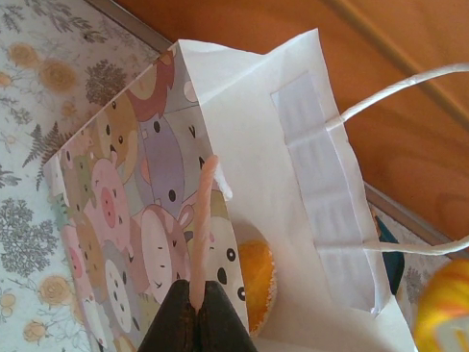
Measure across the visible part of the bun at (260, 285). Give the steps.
Real size ~ 6.2 cm
Edges: (254, 240), (265, 320)
Apparent size = sqrt((265 - 254)**2 + (320 - 240)**2) = 81 px
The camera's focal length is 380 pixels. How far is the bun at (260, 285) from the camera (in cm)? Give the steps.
Distance = focal length * real size / apparent size = 380 * 6.2 / 81 = 29.1 cm
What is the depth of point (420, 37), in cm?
41.6
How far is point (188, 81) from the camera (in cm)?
16.5
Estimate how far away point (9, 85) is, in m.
0.393
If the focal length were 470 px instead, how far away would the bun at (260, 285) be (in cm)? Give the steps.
Distance = focal length * real size / apparent size = 470 * 6.2 / 81 = 36.0 cm
